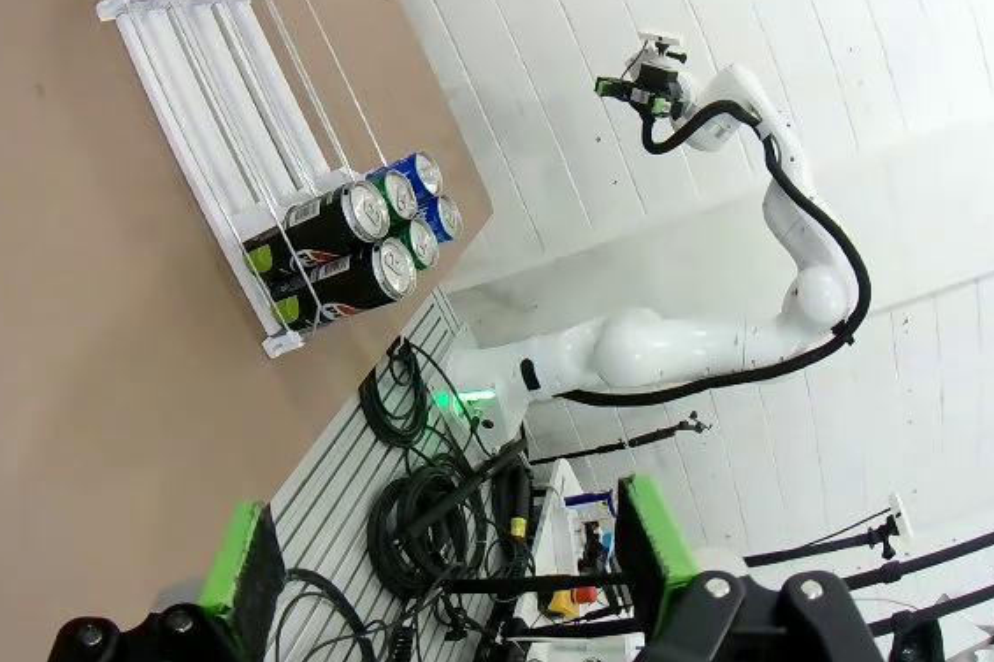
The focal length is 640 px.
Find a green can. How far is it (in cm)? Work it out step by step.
Pixel: (418, 236)
Edges: (404, 223), (435, 262)
Size in pixels = √((435 − 404)² + (262 − 223)²) = 50 px
Actual size ≈ 5.0 cm
Depth = focal length × actual size ÷ size in pixels = 640 × 5.0 ÷ 50 = 64.0 cm
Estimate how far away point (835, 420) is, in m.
2.147
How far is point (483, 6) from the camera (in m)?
1.927
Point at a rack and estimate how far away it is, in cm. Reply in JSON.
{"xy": [253, 158], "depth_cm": 62.3}
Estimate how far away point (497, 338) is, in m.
2.425
